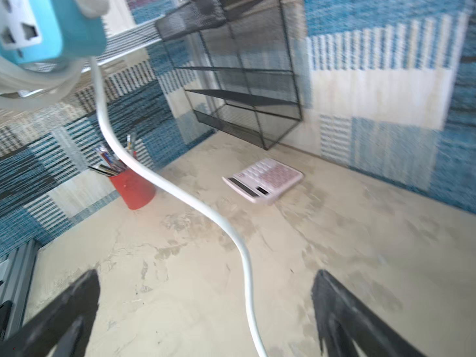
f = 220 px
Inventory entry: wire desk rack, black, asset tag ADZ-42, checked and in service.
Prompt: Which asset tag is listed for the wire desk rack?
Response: ADZ-42

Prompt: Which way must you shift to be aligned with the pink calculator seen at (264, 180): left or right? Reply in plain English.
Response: Confirmed: right.

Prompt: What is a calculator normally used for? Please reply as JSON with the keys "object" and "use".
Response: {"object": "calculator", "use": "doing arithmetic"}

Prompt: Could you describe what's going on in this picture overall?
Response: The view looks across a beige tabletop with a few stationery items and a black wire rack on it, against a blue and white patterned backdrop. A blue and white object is at the upper left, with a thin white strip curving down from it across the view. Dark gripper fingers show at the bottom edge.

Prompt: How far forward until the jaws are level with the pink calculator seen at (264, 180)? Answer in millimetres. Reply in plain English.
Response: Estimated 361 mm.

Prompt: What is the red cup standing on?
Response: The beige tabletop

